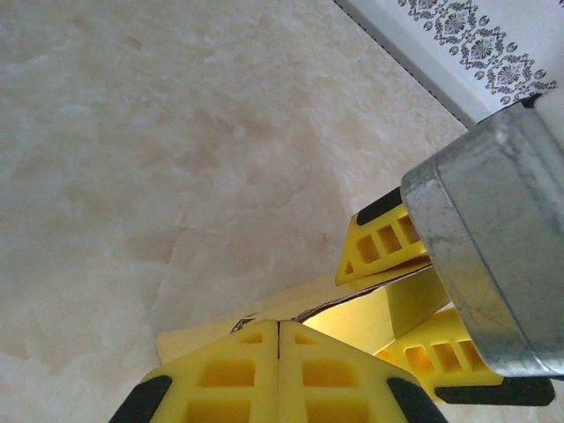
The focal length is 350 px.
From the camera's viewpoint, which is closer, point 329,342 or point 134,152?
point 329,342

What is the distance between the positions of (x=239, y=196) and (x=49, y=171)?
0.14 metres

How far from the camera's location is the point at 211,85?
34.7 centimetres

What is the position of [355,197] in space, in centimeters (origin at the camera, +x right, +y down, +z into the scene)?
(8.3, -1.7, 36.4)

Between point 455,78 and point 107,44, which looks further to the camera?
point 455,78

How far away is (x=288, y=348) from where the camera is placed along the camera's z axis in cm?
7.5

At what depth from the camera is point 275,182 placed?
325mm

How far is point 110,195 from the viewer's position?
0.822 ft

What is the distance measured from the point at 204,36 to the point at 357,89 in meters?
0.21

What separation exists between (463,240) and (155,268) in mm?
218

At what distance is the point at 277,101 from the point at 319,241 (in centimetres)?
16.5

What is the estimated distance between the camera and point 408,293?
138mm

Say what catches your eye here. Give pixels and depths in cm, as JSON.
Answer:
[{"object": "paper box", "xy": [370, 313], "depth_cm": 12.7}]

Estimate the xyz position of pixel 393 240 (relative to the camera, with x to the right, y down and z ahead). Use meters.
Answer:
(0.048, 0.010, 0.140)

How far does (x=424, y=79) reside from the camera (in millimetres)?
599

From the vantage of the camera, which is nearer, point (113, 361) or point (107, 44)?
point (113, 361)

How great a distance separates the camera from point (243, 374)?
0.07 m

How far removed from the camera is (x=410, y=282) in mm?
138
